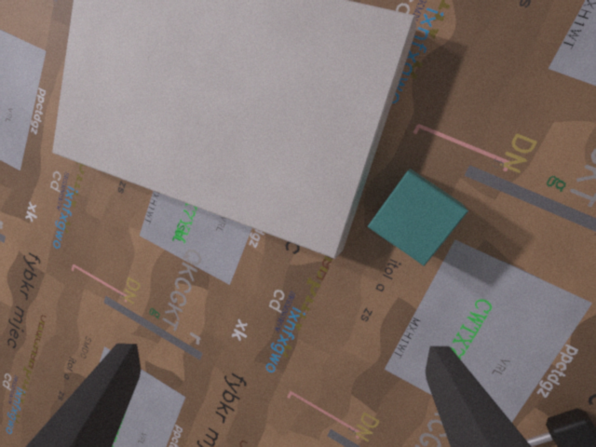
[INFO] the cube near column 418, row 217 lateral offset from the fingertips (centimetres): right 6.7
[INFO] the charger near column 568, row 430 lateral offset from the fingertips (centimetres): right 15.4
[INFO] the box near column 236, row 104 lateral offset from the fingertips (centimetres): left 2.9
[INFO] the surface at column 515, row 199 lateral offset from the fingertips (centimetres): right 12.7
